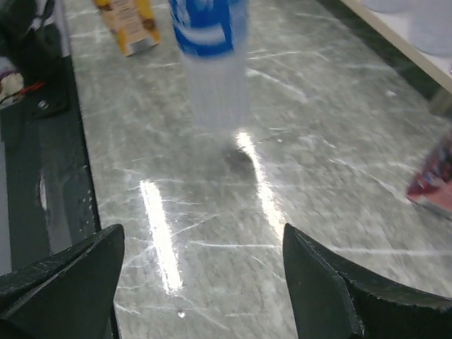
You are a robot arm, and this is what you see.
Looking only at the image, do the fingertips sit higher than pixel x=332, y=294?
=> Yes
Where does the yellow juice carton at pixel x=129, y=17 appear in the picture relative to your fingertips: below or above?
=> Above
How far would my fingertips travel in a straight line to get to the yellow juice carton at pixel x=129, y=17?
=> About 42.9 centimeters
